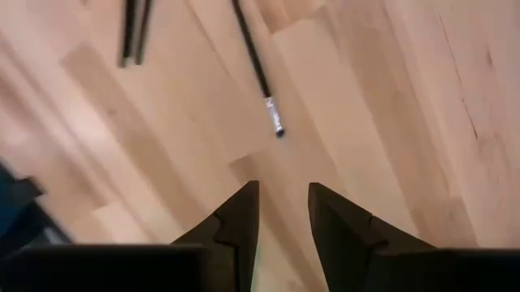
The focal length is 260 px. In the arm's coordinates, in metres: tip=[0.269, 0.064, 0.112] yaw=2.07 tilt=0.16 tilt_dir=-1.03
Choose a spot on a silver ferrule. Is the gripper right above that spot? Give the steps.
Silver ferrule: at (270, 102)
Spot straight below the gripper: (295, 117)
Offset right in the image ≈ -0.021 m
Offset up in the image ≈ 0.013 m
Image right, in the arm's axes = (cos(yaw), sin(yaw)) = (cos(2.07), sin(2.07)) = (-0.479, 0.878)
Image up, in the arm's axes = (-sin(yaw), cos(yaw)) = (-0.878, -0.479)
Move = offset right · image right + offset up · image up = -0.021 · (-0.479, 0.878) + 0.013 · (-0.878, -0.479) = (-0.001, -0.025) m
New position = tip + move = (0.269, 0.064) + (-0.001, -0.025) = (0.268, 0.039) m
Length of the move = √((-0.001)² + (-0.025)²) = 0.025 m
Lined up (within 0.02 m)? 0.025 ≥ 0.02, so no
